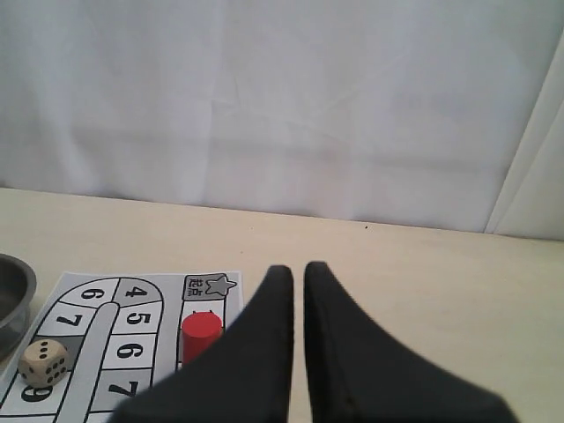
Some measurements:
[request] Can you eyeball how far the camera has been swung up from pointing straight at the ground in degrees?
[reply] 66
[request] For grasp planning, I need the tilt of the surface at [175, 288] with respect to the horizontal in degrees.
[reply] 0
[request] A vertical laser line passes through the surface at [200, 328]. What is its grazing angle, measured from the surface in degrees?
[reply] 88
